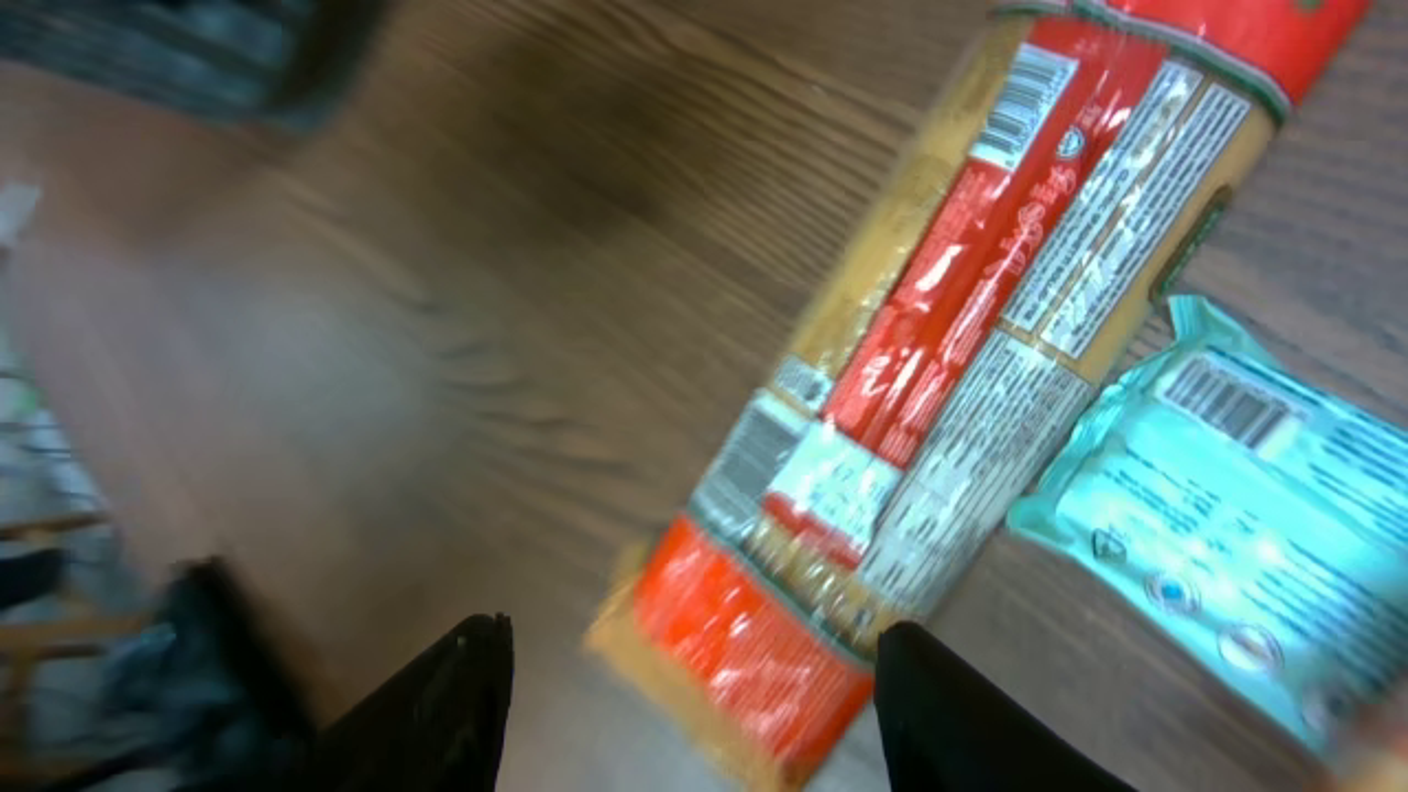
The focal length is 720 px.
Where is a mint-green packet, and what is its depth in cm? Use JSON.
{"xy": [1219, 496], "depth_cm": 17.7}
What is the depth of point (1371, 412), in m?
0.18
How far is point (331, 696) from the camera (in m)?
0.35
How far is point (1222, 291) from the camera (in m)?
0.20
